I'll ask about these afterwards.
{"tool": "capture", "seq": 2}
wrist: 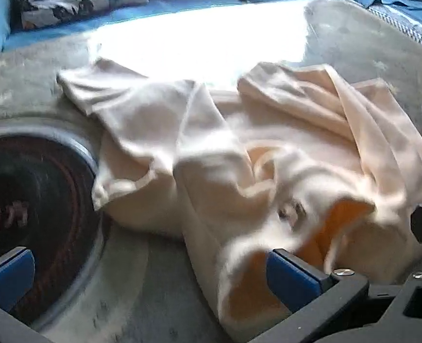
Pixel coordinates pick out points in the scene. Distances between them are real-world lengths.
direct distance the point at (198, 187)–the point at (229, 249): 2 inches
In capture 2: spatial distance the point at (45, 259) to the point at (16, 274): 5 inches
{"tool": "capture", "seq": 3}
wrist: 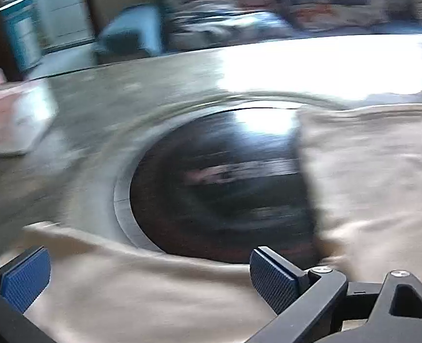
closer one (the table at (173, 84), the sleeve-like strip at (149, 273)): the sleeve-like strip
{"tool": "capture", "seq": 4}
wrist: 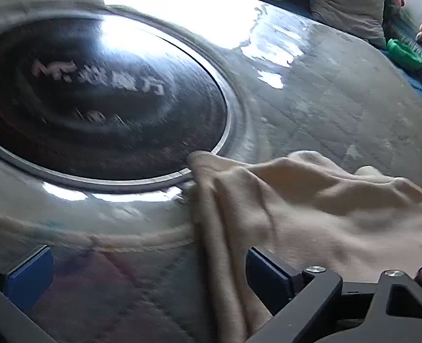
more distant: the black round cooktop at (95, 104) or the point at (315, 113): the point at (315, 113)
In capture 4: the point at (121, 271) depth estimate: 7 inches
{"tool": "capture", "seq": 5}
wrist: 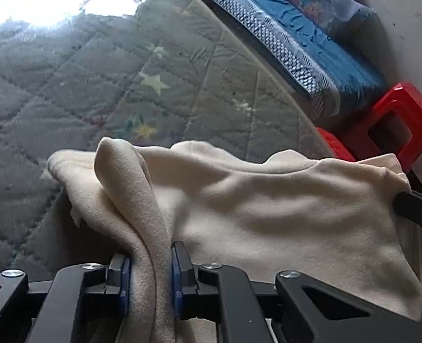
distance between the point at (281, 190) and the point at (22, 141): 6 inches
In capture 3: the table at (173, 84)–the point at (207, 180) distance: 9 inches
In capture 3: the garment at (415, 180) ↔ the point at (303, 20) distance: 67 inches
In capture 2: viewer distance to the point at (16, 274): 4 inches
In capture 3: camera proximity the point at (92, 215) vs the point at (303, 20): the point at (92, 215)
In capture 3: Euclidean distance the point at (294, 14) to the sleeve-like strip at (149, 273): 72 inches
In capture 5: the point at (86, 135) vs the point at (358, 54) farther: the point at (358, 54)
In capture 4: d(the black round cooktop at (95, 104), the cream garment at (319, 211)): 7 inches
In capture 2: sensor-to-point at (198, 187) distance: 9 inches
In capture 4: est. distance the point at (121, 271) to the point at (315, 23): 24 inches
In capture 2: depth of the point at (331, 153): 11 inches
